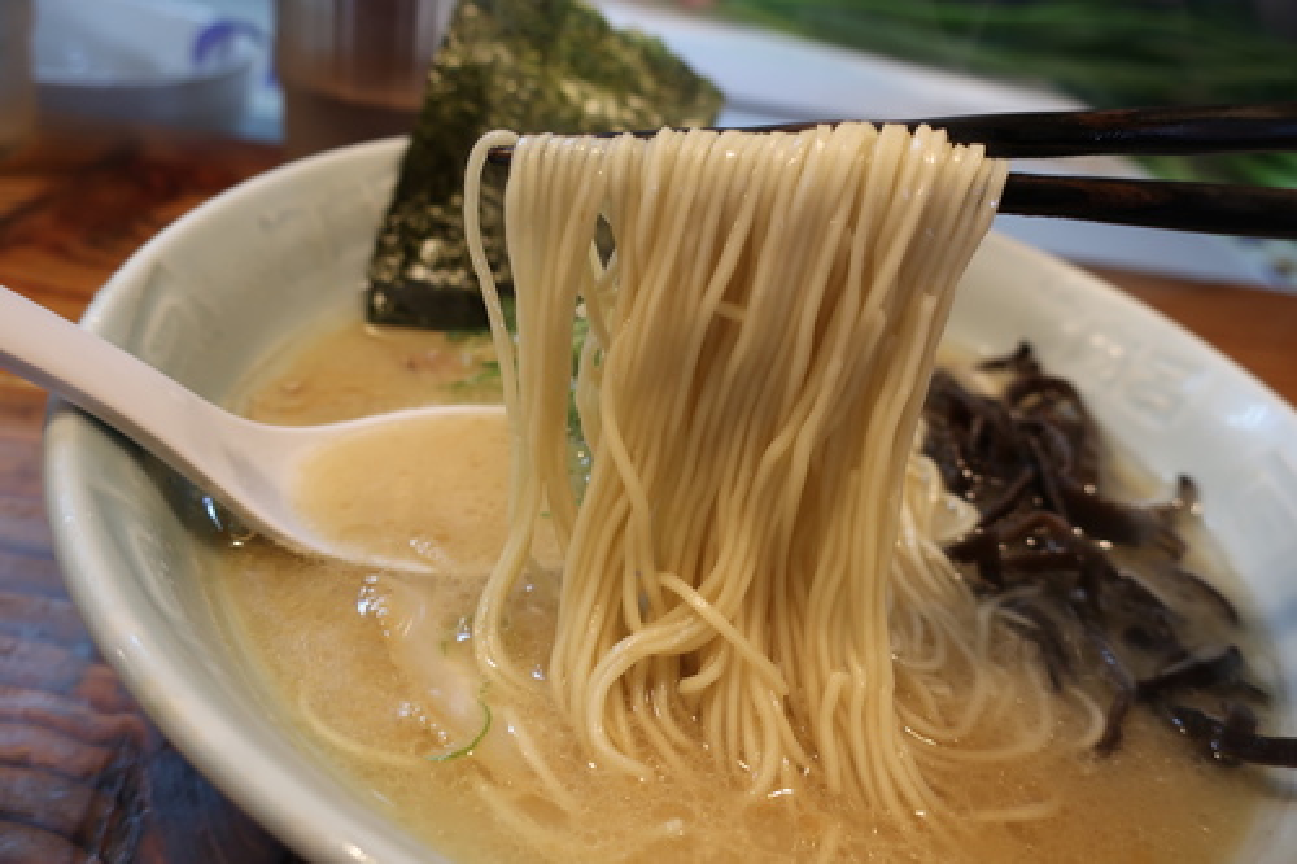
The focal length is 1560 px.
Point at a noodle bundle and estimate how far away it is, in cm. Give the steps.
Position in the image: (743, 452)
Opposite edges: (706, 131), (779, 784)
Apparent size = √((779 − 706)² + (784 − 131)²) = 657 px
Real size ≈ 11.0 cm
Distance from the camera = focal length × real size ÷ apparent size = 1560 × 11.0 ÷ 657 = 26.1 cm
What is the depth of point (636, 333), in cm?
25.3
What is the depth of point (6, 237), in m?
0.381
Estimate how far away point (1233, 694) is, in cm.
31.0
